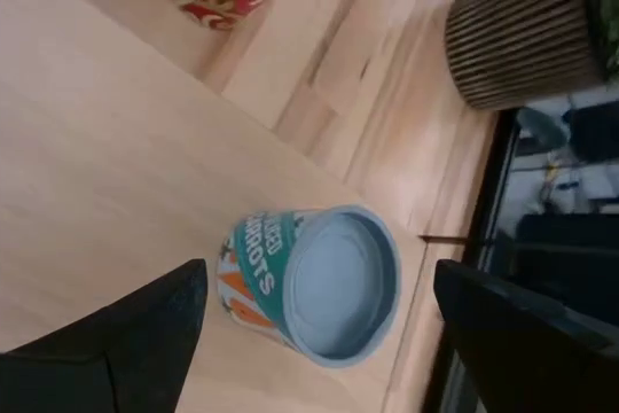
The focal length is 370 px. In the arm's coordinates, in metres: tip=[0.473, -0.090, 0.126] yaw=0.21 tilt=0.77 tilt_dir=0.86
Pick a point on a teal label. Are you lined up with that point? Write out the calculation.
Teal label: pixel (263, 266)
Spot straight below the gripper: (207, 259)
Offset right in the picture: about 0.005 m
Offset up in the picture: about -0.001 m
Picture right, in the arm's axes = (cos(yaw), sin(yaw)) = (cos(0.21), sin(0.21)) = (0.978, 0.208)
Picture up, in the arm's axes = (-sin(yaw), cos(yaw)) = (-0.208, 0.978)
Move = offset right * picture right + offset up * picture up = 0.005 * (0.978, 0.208) + (-0.001) * (-0.208, 0.978) = (0.005, 0.000) m
Goal = tip + move = (0.473, -0.090) + (0.005, 0.000) = (0.478, -0.090) m
Length of the move = sqrt(0.005^2 + 0.000^2) = 0.005 m
Lined up (within 0.02 m)? 0.005 < 0.02, so yes
